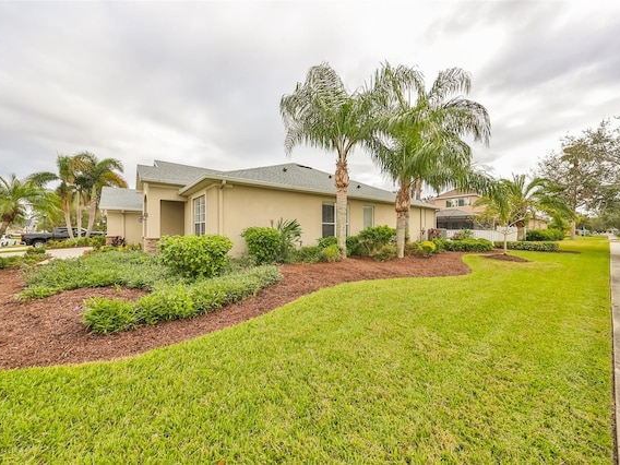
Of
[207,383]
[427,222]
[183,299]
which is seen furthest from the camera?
[427,222]

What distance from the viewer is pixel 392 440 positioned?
6.28 feet

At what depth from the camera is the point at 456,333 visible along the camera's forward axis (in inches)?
145

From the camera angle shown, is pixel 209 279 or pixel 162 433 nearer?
pixel 162 433

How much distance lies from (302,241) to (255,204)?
103 inches

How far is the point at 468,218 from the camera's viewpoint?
2719 cm

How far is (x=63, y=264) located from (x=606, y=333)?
11497 mm

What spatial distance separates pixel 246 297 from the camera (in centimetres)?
506

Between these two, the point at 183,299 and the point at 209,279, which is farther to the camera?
the point at 209,279

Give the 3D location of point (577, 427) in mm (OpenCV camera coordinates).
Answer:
(2093, 1524, 2088)

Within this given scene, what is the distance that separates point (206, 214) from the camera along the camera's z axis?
31.3ft

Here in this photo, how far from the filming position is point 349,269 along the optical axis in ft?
26.2

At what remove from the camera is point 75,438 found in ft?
5.98

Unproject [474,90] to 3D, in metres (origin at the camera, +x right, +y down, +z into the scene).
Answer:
(6.26, -5.45, 10.06)

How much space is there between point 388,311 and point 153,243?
10790 mm

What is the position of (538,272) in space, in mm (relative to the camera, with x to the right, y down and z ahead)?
(7148, 1245, 8315)

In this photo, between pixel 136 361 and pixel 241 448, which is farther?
pixel 136 361

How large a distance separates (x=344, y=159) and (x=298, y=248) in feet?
12.7

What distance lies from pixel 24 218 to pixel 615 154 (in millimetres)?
27132

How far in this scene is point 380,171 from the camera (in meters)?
11.2

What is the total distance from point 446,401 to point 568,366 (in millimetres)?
1714

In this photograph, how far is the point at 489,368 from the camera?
2839mm

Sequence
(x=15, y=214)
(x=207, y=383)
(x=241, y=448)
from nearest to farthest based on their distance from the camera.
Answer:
(x=241, y=448)
(x=207, y=383)
(x=15, y=214)
